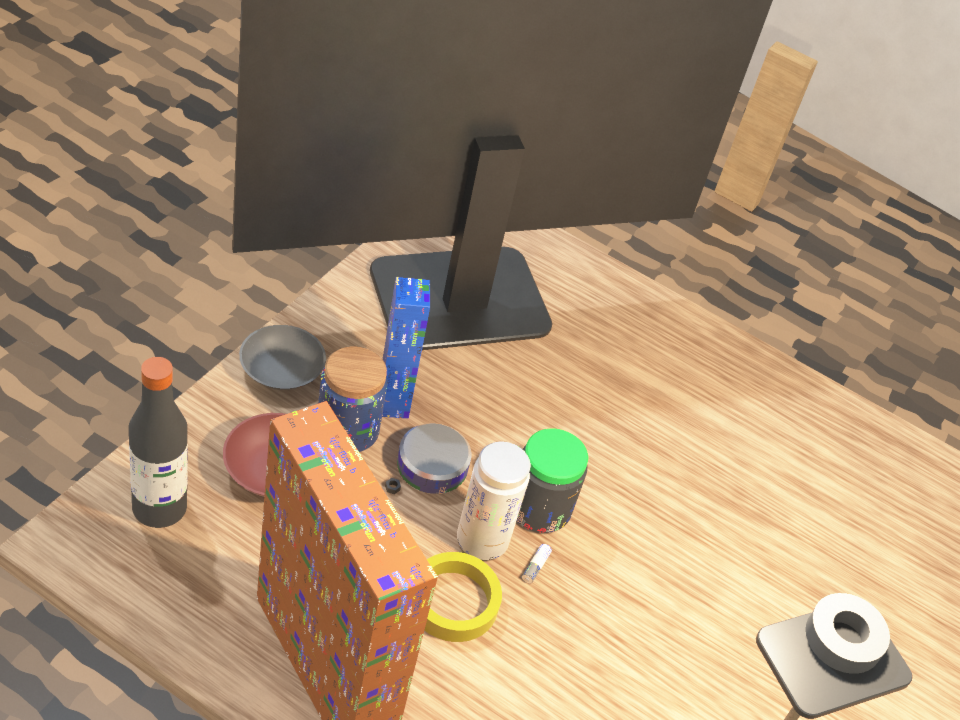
Camera-to-battery at [536, 563] range (feet)? Round it. Tell me briefly.

Depth: 5 ft.

Depth check: which is nearer the camera, the spot at [701, 183] or the jar at [552, 479]? Answer in a sentence.

That's the jar at [552, 479].

please estimate depth for the spot at [717, 281]
(Unit: feet) Round it. Answer in a sentence.

It's roughly 11 ft from the lens.

What depth would a depth sensor at the camera report for the spot at [342, 383] (feet)? Round it. Tell me briefly.

Somewhere near 5 ft.

Say the depth of the can at [434, 458]. (Unit: feet) Round it. Tell me briefly.

About 5 ft.

